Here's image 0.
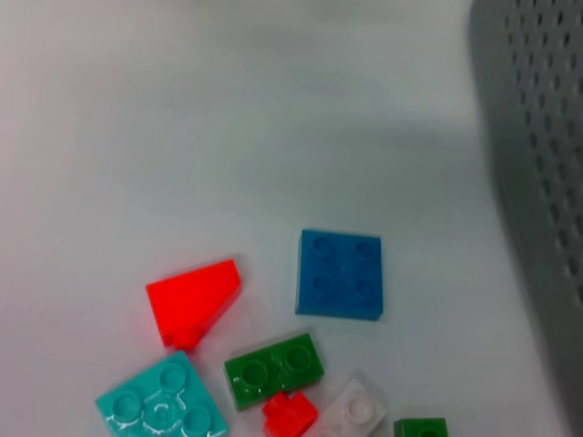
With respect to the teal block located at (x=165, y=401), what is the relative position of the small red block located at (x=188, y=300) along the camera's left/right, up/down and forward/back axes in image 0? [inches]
0.2 in right, 1.2 in up, 0.4 in forward
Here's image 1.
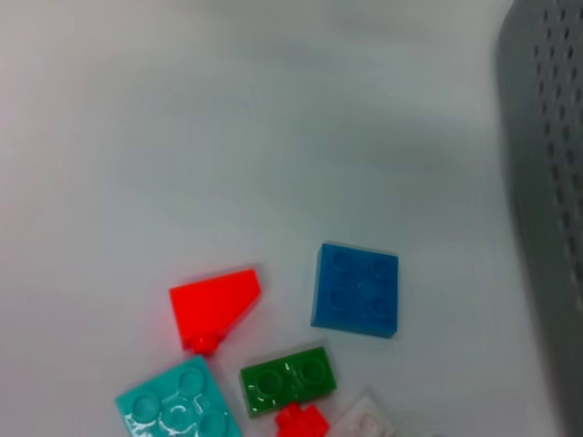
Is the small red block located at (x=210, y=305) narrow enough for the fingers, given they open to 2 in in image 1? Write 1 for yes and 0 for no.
1
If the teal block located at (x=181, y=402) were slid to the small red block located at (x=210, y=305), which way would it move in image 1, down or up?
Up
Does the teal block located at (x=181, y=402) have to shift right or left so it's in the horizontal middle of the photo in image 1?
Right
